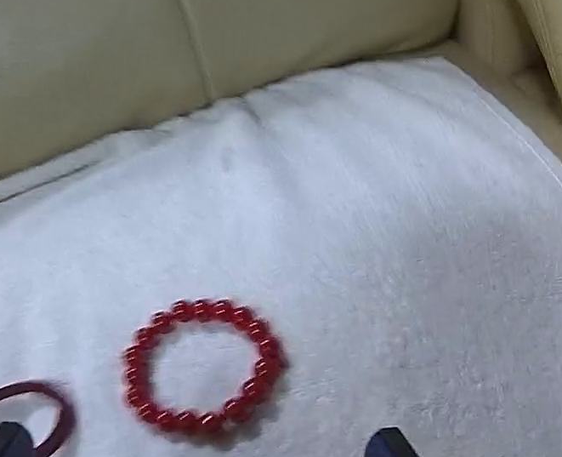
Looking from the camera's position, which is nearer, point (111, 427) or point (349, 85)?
point (111, 427)

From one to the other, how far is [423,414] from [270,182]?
0.141 meters

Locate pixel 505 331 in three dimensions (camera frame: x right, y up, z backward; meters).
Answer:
(0.088, -0.037, -0.187)

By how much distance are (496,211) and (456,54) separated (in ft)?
0.674

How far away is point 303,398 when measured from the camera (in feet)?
0.602

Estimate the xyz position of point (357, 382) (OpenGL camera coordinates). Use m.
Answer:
(0.029, -0.055, -0.184)

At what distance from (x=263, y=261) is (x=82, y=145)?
0.545 ft

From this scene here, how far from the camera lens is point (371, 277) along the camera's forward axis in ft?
0.706

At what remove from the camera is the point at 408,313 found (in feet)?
0.657

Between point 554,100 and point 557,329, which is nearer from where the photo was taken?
point 557,329

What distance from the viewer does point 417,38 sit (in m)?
0.374

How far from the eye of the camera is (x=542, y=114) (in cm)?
32.6

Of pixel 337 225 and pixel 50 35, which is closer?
pixel 337 225

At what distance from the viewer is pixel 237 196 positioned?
264mm

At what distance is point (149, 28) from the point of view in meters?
0.303

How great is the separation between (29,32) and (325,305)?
24.5 centimetres

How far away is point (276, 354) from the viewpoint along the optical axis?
194 millimetres
